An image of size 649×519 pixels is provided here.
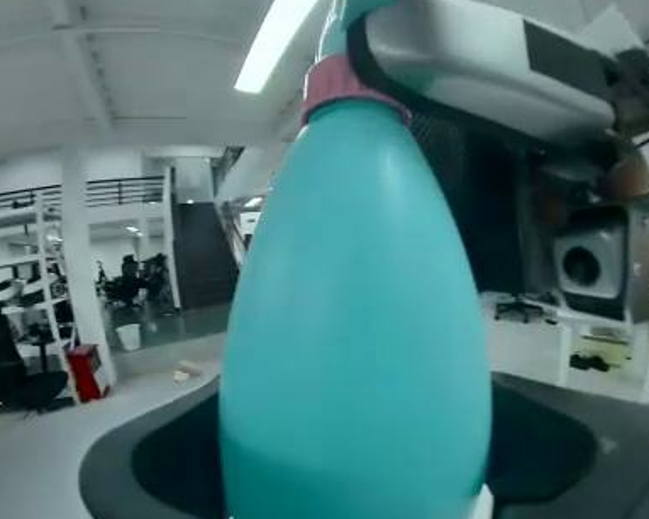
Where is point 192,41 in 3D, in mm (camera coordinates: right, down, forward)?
(-1125, -1770, 1607)

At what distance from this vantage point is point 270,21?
117.8 centimetres

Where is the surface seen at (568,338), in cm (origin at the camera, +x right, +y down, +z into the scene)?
(150.1, 51.0, 116.4)

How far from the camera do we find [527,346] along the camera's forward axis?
2.09m

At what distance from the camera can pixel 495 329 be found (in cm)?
264.3

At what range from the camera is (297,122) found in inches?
120.32

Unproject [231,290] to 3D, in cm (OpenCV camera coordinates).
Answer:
(-196.0, 66.2, 526.8)

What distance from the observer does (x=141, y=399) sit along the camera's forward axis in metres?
2.15

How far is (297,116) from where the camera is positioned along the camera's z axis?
2.86m

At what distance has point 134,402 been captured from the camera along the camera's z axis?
208.3 cm

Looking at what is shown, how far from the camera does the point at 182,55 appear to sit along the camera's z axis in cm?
173.3

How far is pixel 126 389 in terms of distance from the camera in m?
2.30

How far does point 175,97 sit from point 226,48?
0.97m
